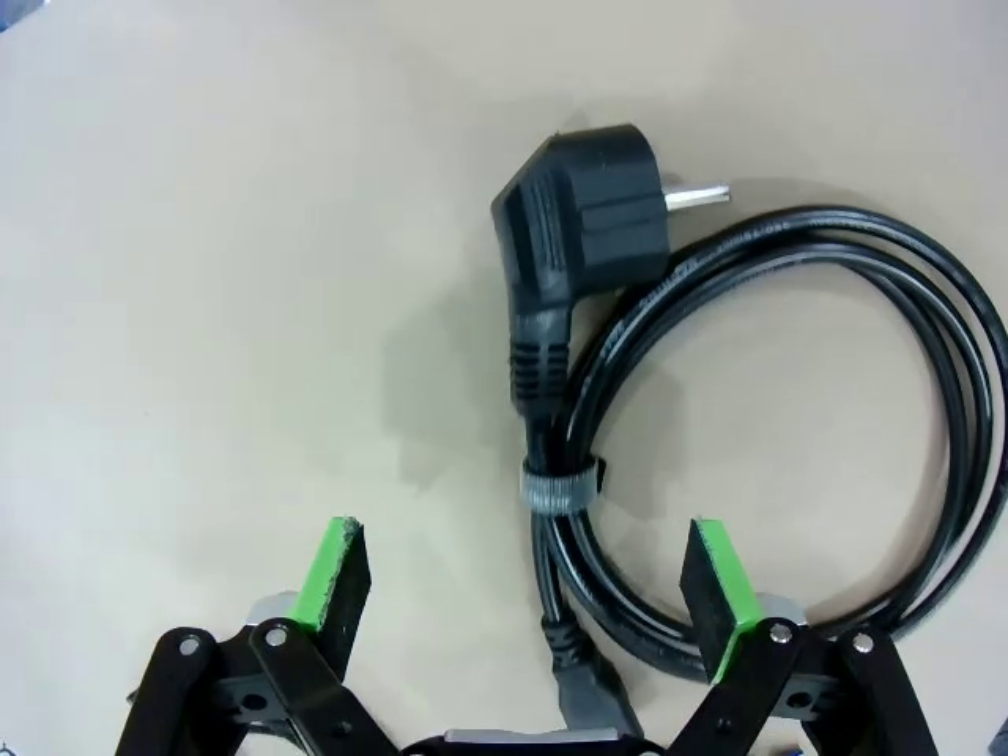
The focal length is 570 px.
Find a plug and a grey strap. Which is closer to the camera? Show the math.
Plug: at (583, 213), depth ≈ 11.1 cm
Grey strap: at (552, 495), depth ≈ 14.3 cm
Depths: 11.1 < 14.3
Closer to the camera: plug
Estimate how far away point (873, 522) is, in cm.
15.2
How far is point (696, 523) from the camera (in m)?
0.13
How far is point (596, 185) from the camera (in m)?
0.11
